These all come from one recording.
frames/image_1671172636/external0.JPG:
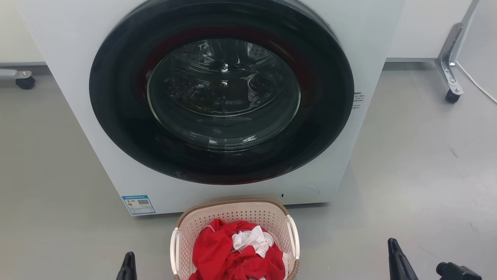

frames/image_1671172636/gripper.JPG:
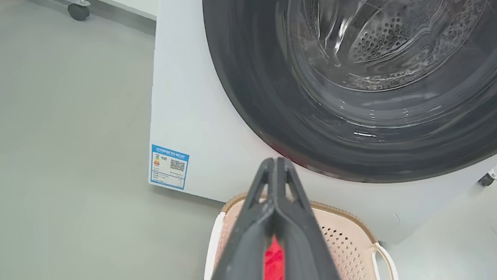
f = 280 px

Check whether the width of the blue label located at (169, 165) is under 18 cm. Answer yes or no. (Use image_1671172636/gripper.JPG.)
yes
